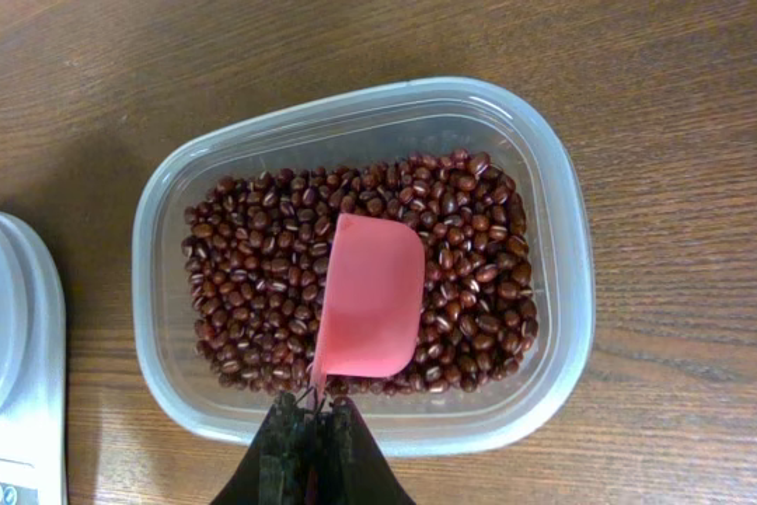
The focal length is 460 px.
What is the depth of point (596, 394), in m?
0.183
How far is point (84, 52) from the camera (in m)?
0.321
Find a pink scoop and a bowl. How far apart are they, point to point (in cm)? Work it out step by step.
Pink scoop: pixel (374, 274), depth ≈ 11.1 cm
Bowl: pixel (436, 114), depth ≈ 15.0 cm
Offset across the image ≈ 5.7 cm
Depth offset = 15.0 - 11.1 = 3.9 cm
Distance = √(offset across the image² + depth offset²) = √(5.7² + 3.9²) = 6.9 cm
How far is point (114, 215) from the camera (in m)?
0.296
